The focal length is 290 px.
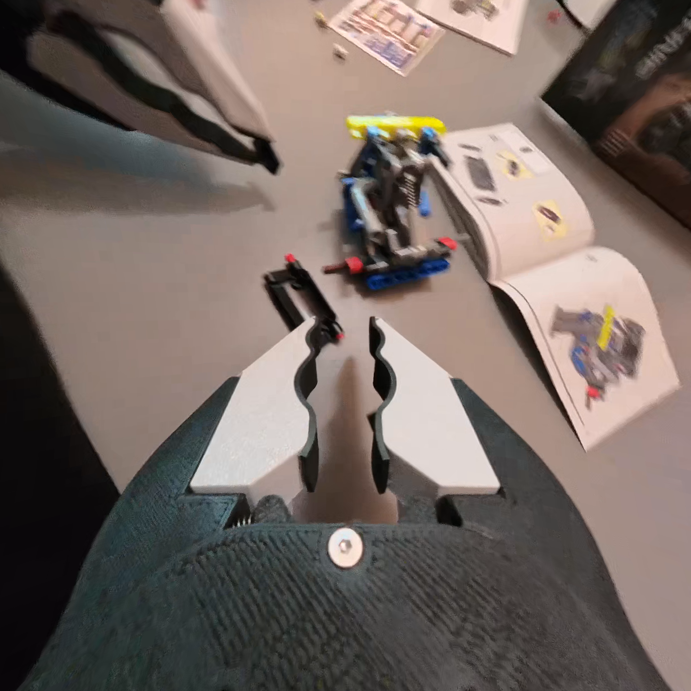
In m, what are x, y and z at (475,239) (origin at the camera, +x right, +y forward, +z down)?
(0.096, 0.214, -0.079)

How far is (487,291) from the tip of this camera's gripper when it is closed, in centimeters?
12.5

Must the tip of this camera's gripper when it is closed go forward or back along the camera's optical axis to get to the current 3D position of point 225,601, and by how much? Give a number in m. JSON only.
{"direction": "back", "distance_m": 0.109}

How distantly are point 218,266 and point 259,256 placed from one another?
26 millimetres

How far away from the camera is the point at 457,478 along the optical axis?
2.54 inches

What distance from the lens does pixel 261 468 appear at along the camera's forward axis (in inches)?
2.61

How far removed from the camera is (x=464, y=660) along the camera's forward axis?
0.127 ft

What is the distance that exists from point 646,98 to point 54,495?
467mm

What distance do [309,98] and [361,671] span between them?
308mm

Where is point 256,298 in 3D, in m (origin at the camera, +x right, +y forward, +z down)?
(-0.056, 0.182, -0.029)

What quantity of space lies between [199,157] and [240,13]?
151mm

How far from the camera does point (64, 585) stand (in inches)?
4.93

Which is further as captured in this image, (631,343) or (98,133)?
(631,343)

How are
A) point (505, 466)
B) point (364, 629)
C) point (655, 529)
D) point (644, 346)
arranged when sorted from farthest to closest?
point (644, 346) → point (655, 529) → point (505, 466) → point (364, 629)

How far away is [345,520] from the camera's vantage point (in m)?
0.159

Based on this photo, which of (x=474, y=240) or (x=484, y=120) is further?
(x=484, y=120)

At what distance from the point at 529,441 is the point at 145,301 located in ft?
0.834

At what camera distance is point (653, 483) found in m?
0.198

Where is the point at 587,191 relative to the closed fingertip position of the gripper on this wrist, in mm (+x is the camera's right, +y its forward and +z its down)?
(217, 107, -123)

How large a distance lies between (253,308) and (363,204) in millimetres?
89

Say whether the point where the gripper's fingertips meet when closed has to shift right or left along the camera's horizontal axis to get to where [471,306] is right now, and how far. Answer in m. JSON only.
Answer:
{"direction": "right", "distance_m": 0.091}

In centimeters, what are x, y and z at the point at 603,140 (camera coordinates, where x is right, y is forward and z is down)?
(23.3, 26.2, -18.6)

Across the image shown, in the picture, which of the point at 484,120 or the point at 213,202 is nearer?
the point at 213,202

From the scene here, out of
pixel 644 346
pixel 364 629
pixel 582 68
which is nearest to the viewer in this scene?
pixel 364 629

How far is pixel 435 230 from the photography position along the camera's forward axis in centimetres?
22.0

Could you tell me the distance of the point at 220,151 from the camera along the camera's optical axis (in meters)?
0.168

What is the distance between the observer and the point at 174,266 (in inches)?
7.00
